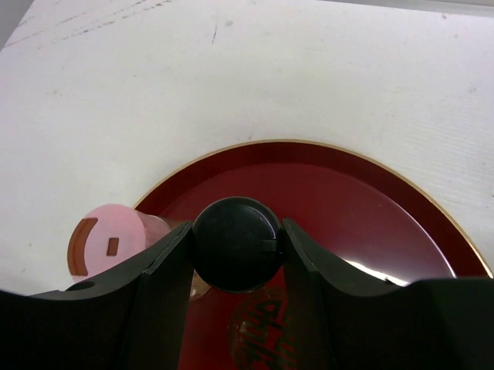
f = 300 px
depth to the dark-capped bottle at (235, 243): 126 mm
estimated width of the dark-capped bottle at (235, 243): 37 mm
